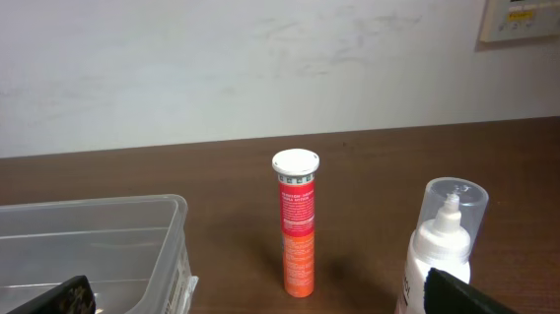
- Distance between end-effector fingertips and the white bottle?
A) 232 millimeters B) 136 millimeters
- B
- You're trying to reach the container near x=295, y=161. Move left or right?
A) left B) right
- B
- How far forward is the container near x=295, y=161, measured from the fingertips along where the gripper points?
A) 215 millimeters B) 141 millimeters
- B
